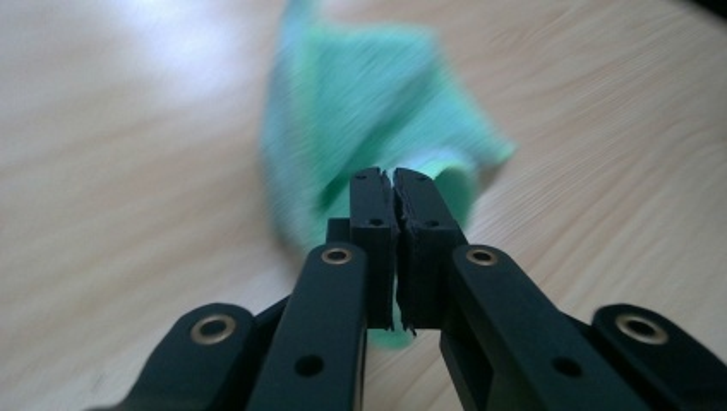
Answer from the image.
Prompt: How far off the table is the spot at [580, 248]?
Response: 0.0 cm.

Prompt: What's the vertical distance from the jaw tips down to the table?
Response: 9.5 cm.

